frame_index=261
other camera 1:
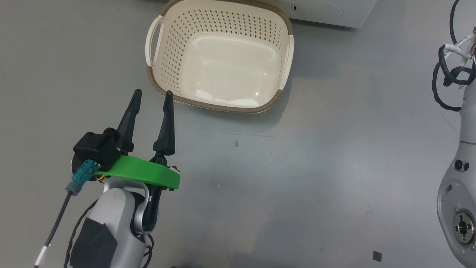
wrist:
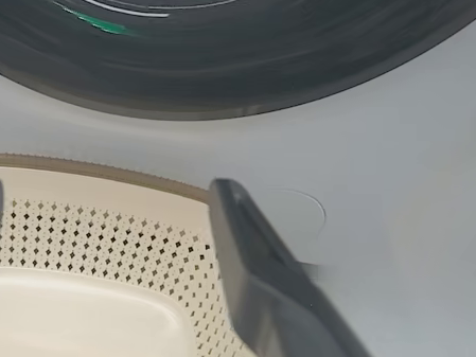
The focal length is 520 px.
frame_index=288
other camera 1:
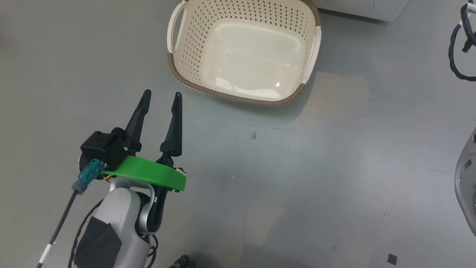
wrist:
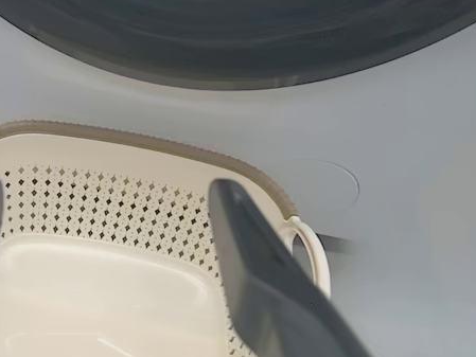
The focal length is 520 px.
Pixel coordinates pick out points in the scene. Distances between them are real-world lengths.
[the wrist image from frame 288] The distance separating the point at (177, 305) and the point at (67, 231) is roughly 5.3 in.
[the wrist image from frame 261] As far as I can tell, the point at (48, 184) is 17.7 in from the camera.
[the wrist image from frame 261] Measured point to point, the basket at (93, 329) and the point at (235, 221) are 17.8 in apart.
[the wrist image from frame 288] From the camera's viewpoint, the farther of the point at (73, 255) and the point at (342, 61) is the point at (73, 255).
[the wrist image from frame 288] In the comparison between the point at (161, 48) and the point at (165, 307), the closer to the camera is the point at (161, 48).
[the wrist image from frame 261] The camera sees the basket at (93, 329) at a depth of 19.7 in.
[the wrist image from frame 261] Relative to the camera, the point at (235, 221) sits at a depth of 3.7 in.
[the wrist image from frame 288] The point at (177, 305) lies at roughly 20.8 in from the camera.
